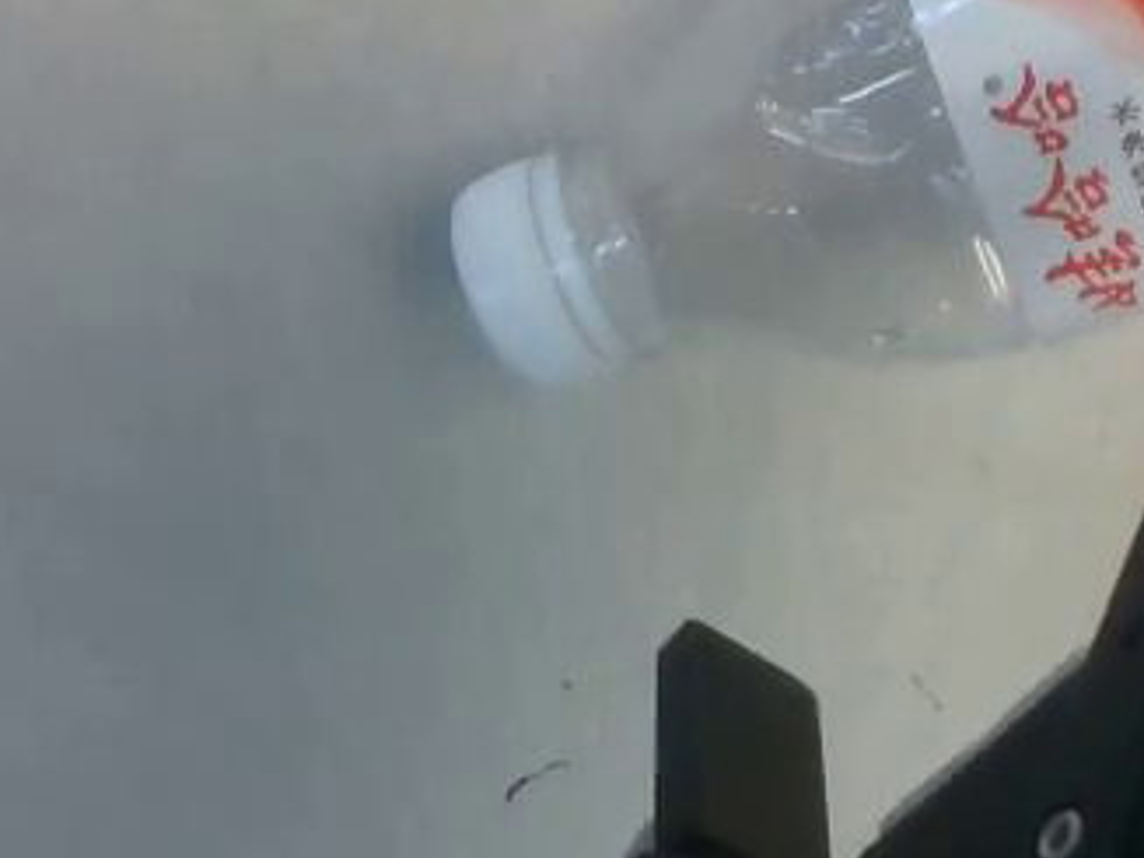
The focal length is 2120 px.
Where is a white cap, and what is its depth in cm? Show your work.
Position in the image: (523, 260)
Edges: (493, 174), (570, 385)
Size in pixels = √((570 − 493)² + (385 − 174)²) = 225 px
Real size ≈ 3.1 cm
Distance = focal length × real size / size in pixels = 2120 × 3.1 / 225 = 29.2 cm
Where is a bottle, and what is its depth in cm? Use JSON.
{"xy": [925, 145], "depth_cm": 26.7}
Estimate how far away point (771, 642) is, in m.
0.39
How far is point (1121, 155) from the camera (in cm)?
26.5
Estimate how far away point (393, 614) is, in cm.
38.4
